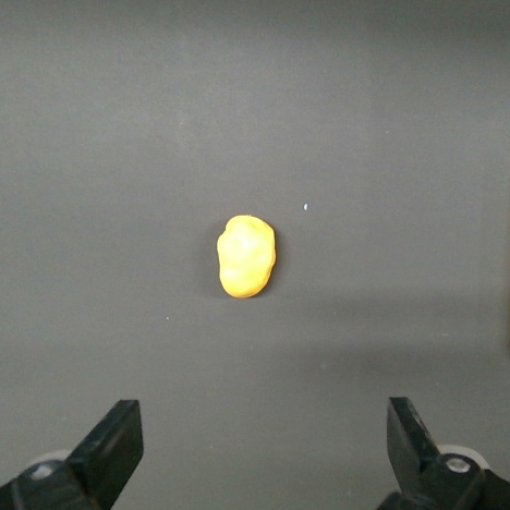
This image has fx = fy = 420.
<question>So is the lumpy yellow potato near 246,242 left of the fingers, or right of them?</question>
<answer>Left</answer>
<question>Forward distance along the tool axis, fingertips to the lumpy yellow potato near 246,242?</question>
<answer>Approximately 30.5 centimetres</answer>
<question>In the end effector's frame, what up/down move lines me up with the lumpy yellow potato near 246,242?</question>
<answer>Up by 6.2 centimetres</answer>
